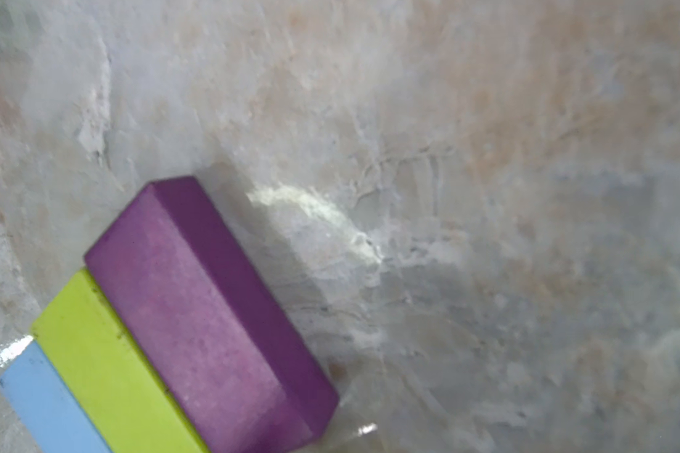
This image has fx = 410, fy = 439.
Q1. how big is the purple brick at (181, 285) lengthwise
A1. 5.8 cm

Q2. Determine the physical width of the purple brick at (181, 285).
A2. 3.1 cm

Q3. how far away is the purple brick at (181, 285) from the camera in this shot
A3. 8.6 cm

